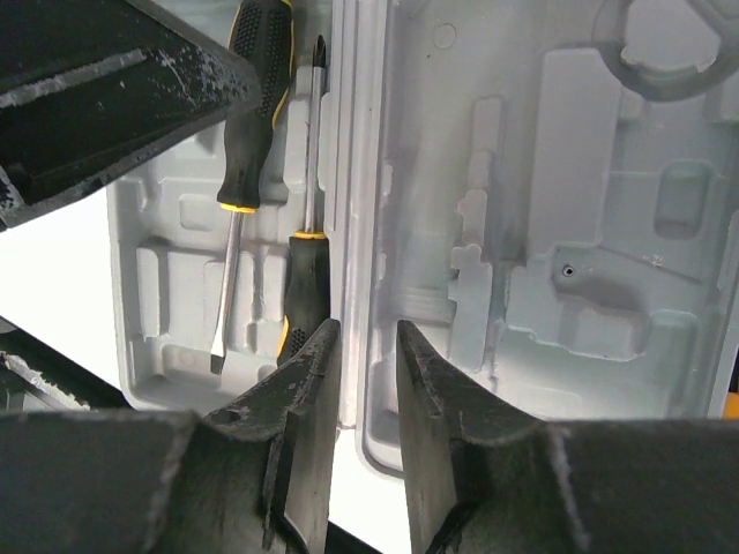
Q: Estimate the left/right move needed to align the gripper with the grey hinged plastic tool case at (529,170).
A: 57 mm to the right
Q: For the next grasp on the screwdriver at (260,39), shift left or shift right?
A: left
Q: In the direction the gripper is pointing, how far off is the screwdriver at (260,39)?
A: about 94 mm
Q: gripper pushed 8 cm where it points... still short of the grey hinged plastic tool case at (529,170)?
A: no
